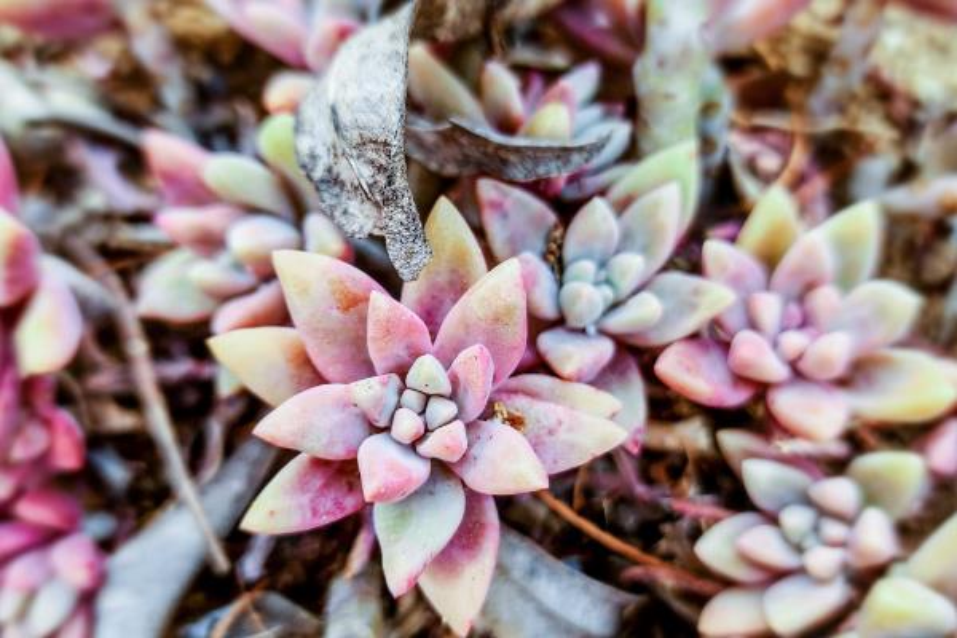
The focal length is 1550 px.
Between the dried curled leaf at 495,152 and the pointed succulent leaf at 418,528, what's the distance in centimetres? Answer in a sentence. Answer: The vector from the dried curled leaf at 495,152 to the pointed succulent leaf at 418,528 has a length of 8.0 cm.
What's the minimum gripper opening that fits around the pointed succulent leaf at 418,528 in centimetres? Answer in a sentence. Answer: The breadth of the pointed succulent leaf at 418,528 is about 1.5 cm.
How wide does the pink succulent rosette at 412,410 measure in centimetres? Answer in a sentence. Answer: Measured across, the pink succulent rosette at 412,410 comes to 6.9 cm.
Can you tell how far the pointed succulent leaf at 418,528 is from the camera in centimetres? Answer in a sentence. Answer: From the viewpoint of this photo, the pointed succulent leaf at 418,528 is 29.2 cm away.
